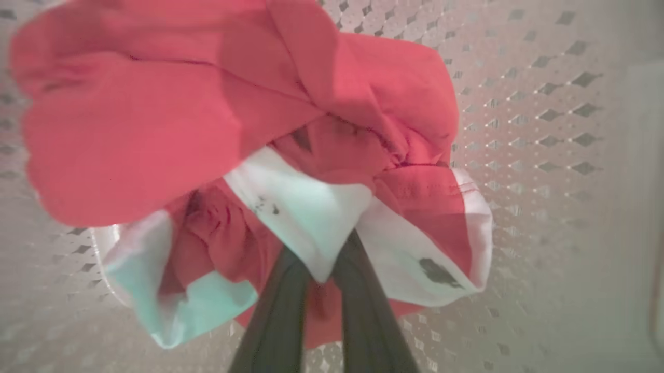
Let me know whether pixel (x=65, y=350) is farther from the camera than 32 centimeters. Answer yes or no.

No.

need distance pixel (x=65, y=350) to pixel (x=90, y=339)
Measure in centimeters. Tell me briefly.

A string stretched from pixel (x=65, y=350) to pixel (x=90, y=339) would measure 1.5 centimeters.

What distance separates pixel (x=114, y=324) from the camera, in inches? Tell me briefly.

Pixel (x=114, y=324) is at a depth of 6.6 inches.

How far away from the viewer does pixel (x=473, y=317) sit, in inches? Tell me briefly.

From where the picture was taken, pixel (x=473, y=317) is about 9.7 inches away.

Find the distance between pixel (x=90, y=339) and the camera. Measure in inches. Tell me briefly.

Pixel (x=90, y=339) sits 6.0 inches from the camera.

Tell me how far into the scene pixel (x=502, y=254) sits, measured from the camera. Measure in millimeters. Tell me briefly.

Seen from the camera, pixel (x=502, y=254) lies at a depth of 238 millimeters.

